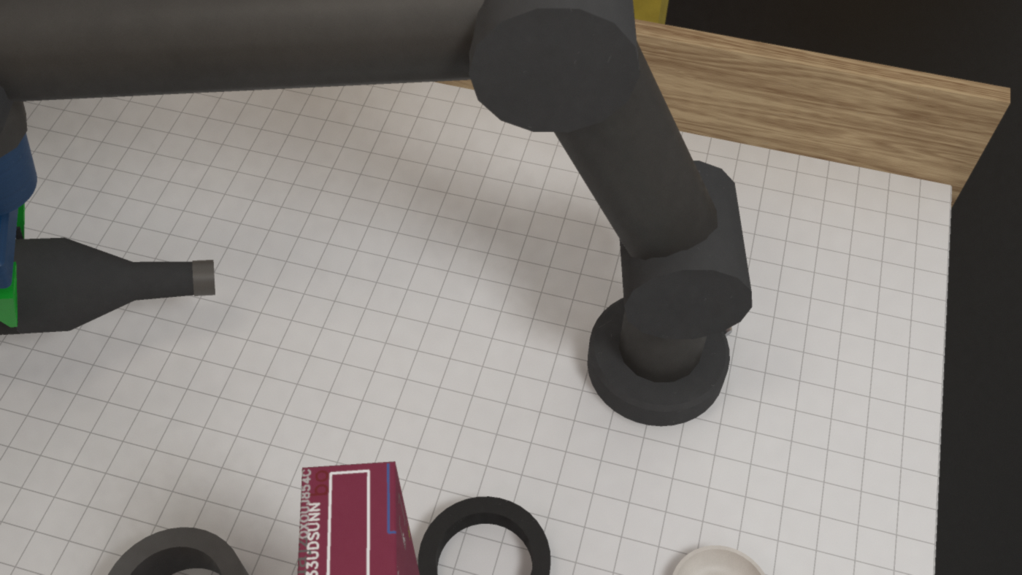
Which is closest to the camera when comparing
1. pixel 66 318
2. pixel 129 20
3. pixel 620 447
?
pixel 129 20

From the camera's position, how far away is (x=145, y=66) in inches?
23.27

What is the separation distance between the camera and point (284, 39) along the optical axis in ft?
1.891

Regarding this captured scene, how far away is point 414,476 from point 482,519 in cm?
7.3

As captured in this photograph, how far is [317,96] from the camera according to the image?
112.1 cm

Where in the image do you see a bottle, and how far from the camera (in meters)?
(92,283), 0.815 meters

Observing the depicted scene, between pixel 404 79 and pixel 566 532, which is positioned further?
pixel 566 532

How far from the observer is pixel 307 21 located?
1.878ft

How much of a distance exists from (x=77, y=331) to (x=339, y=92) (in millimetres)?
374

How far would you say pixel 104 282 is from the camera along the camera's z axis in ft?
2.693

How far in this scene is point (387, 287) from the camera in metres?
0.979

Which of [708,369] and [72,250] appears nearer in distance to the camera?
[72,250]

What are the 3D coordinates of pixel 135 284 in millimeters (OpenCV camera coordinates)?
(-305, -2, 836)

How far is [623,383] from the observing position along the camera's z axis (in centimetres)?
88.0

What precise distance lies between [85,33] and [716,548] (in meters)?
0.583

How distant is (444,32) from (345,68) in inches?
2.46

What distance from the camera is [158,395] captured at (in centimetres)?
91.2

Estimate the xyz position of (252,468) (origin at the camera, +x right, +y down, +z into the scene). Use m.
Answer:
(-0.218, 0.154, 0.873)
